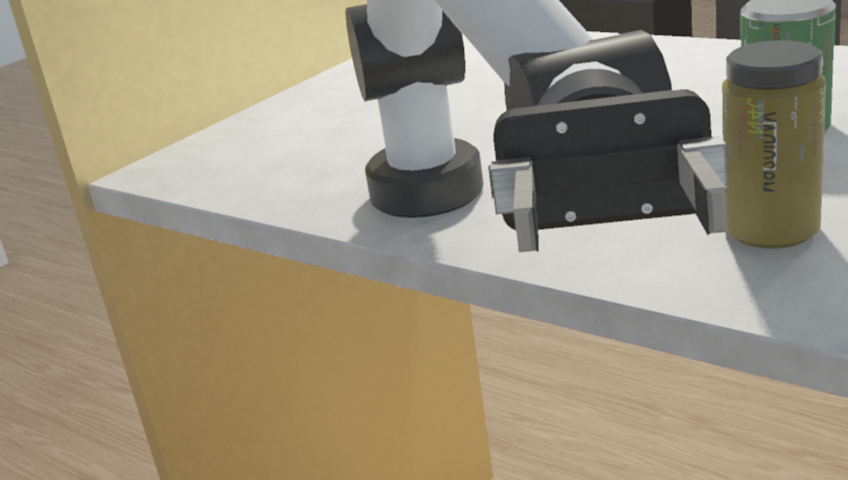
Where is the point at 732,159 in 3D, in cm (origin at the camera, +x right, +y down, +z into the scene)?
(20.8, -5.4, 69.9)

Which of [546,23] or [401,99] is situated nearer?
[546,23]

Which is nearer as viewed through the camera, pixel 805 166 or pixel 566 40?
pixel 566 40

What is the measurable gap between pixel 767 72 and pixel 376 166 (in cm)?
33.0

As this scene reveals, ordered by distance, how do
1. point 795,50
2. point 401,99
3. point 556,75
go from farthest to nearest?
point 401,99
point 795,50
point 556,75

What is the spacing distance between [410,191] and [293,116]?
1.090 feet

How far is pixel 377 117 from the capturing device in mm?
1075

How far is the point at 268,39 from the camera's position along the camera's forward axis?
1.172 m

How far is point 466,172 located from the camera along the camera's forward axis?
834mm

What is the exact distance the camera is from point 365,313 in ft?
4.581

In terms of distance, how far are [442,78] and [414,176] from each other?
0.265 ft

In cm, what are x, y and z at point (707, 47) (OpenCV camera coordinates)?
(31.0, -21.1, 113.2)

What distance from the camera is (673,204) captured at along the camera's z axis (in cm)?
46.3

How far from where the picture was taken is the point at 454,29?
789mm

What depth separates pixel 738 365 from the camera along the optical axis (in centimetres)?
63.9

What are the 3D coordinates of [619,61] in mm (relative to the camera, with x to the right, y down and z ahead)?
(111, -101, 588)

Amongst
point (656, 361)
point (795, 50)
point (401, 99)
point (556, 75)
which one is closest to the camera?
point (556, 75)

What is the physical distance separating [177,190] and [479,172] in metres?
0.299

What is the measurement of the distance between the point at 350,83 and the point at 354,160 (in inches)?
9.70

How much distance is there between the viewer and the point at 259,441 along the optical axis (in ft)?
4.174

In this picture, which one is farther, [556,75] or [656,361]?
[656,361]

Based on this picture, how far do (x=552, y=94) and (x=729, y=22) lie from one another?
250.3 centimetres

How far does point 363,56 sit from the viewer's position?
2.565ft
